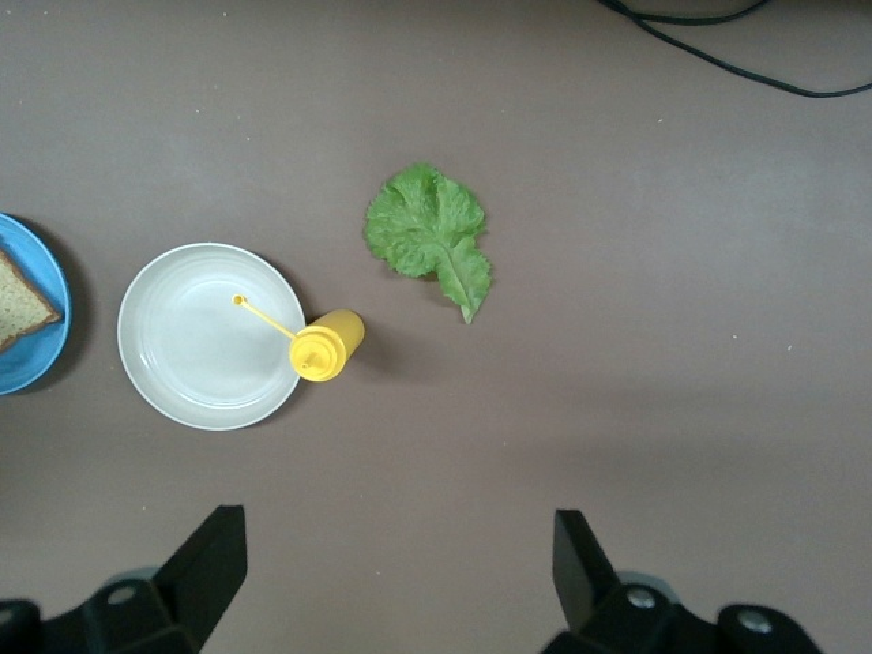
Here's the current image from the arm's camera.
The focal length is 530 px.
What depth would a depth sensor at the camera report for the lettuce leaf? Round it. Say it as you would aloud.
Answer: Twenty-two inches
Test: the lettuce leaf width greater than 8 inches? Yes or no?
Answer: No
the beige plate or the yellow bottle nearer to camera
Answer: The yellow bottle
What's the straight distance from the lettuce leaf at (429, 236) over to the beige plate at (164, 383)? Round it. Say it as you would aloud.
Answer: Thirteen inches
